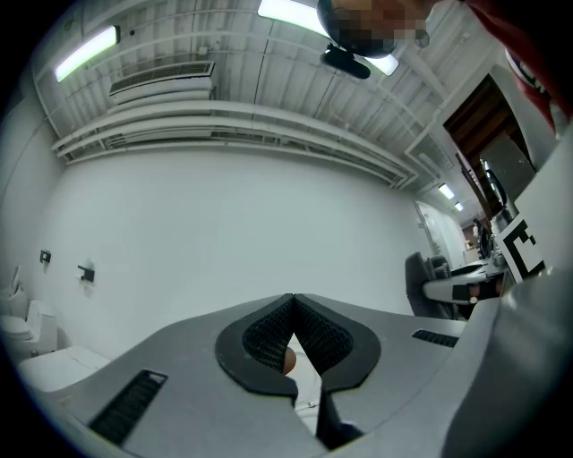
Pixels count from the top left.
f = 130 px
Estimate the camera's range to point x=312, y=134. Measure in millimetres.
1290 millimetres.
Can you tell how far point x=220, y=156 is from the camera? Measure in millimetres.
1285 millimetres.
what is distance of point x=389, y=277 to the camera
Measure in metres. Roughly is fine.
1.23 metres.
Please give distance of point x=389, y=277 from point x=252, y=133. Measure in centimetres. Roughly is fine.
220 centimetres.
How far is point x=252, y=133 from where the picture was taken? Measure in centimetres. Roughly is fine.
129 centimetres.
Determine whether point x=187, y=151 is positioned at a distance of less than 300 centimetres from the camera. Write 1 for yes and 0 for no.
1
